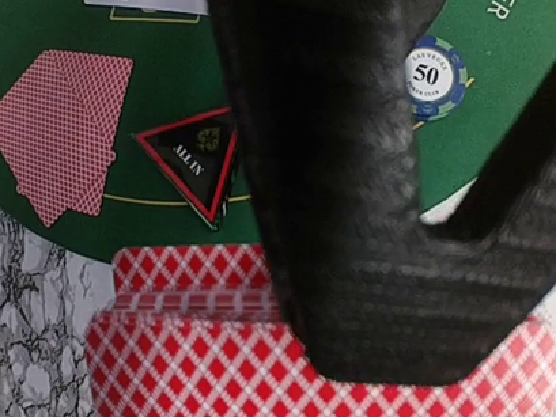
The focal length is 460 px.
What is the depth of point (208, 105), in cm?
22.4
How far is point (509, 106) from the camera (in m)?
0.21
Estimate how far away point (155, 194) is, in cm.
23.0
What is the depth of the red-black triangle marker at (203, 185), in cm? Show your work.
True size ≈ 5.6 cm
Edges: (182, 120), (217, 228)
Size in pixels = √((217 − 182)² + (228 − 120)²) = 114 px
Depth = focal length × true size / size in pixels = 460 × 5.6 / 114 = 22.6 cm
